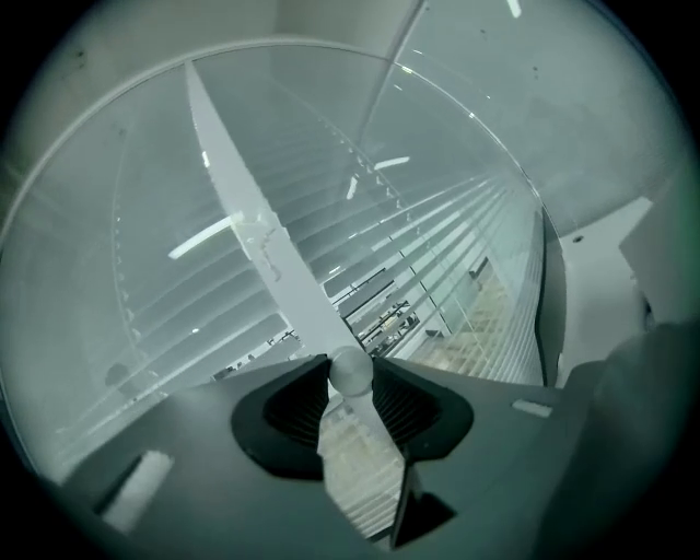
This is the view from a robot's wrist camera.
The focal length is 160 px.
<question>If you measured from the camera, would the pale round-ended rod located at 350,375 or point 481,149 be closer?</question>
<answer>The pale round-ended rod located at 350,375</answer>
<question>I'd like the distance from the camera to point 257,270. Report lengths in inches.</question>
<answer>4.5 inches</answer>
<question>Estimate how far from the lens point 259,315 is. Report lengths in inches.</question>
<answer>4.6 inches</answer>
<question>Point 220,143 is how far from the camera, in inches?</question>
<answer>5.2 inches</answer>
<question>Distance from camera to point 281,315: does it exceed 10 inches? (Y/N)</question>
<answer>N</answer>
